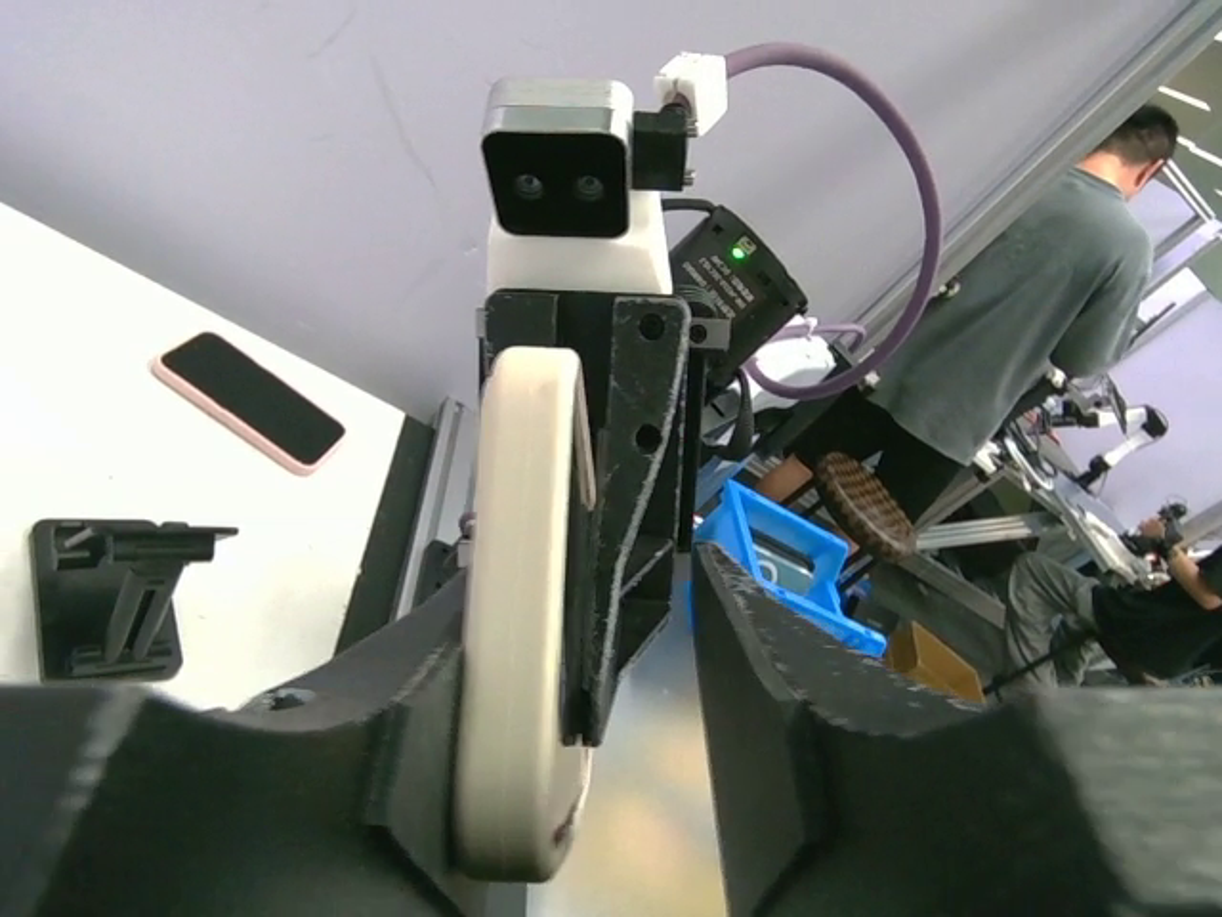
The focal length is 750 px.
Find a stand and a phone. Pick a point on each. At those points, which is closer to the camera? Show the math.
Stand: at (117, 600), depth ≈ 39.3 cm
Phone: at (205, 367), depth ≈ 61.3 cm
Comparison: 39.3 < 61.3
Closer to the camera: stand
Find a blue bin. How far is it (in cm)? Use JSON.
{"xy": [749, 511], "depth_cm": 87.0}
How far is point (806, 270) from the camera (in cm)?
73.8
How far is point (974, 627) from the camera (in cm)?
364.9
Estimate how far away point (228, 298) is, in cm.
72.1
